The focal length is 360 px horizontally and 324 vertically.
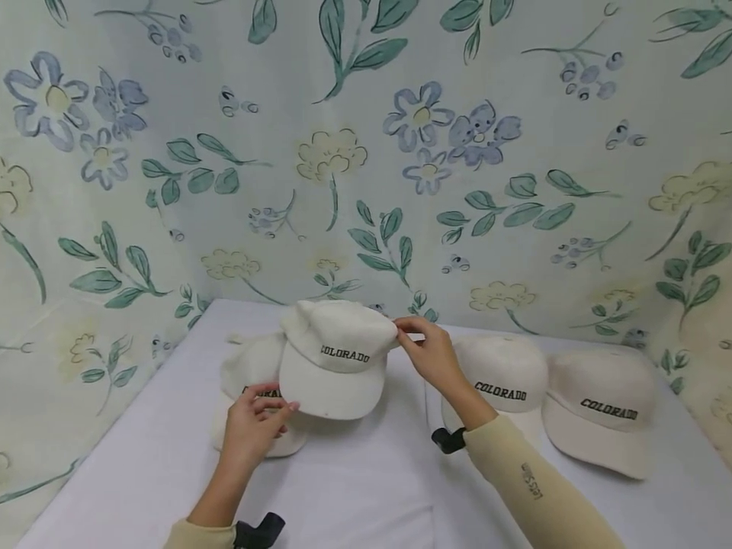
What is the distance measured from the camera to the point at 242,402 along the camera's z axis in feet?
1.659

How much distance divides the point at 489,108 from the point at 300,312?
46.1cm

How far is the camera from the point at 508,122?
548 mm

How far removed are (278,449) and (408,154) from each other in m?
0.567

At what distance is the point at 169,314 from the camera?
70.1 cm

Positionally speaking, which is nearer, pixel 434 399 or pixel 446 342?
pixel 446 342

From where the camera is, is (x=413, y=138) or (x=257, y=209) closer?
(x=413, y=138)

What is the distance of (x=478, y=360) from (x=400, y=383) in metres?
0.153

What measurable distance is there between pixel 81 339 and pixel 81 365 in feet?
0.138

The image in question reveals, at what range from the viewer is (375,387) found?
581 mm

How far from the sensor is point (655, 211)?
2.037ft

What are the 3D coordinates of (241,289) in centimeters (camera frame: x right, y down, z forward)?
(-28.9, 3.7, 82.5)

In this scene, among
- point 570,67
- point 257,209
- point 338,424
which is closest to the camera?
point 570,67

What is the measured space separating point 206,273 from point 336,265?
0.974 feet

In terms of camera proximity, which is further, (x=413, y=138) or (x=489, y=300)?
(x=489, y=300)

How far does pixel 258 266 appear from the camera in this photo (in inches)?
30.68

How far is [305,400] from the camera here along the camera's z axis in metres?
0.540

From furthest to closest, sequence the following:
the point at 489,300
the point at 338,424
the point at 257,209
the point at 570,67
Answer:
the point at 489,300, the point at 257,209, the point at 338,424, the point at 570,67

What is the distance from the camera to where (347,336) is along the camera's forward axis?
54.0 centimetres

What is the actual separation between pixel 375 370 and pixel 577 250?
0.459 meters

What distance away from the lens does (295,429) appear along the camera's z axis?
59.3 centimetres

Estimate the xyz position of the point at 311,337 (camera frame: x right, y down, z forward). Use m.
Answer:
(-0.089, 0.115, 0.585)

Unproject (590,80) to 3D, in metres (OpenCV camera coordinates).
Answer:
(0.317, -0.306, 0.513)
